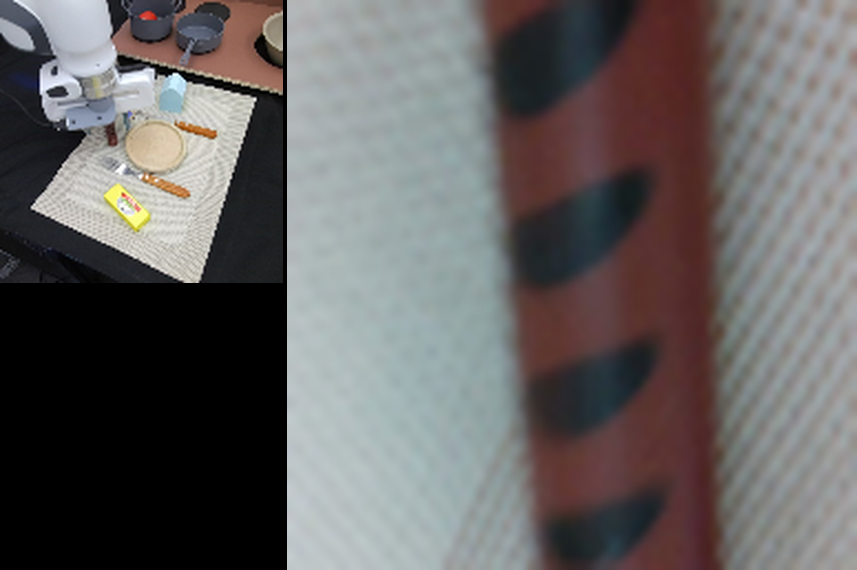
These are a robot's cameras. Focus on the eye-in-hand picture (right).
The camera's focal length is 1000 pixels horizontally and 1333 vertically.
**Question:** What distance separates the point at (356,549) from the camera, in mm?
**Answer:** 94 mm

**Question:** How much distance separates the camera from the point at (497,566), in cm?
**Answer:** 9.4 cm

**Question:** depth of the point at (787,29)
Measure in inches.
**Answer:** 3.1 in

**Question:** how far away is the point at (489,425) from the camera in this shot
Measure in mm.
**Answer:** 89 mm

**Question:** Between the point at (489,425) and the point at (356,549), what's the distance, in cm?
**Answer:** 1.7 cm

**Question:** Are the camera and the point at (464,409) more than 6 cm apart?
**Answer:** Yep

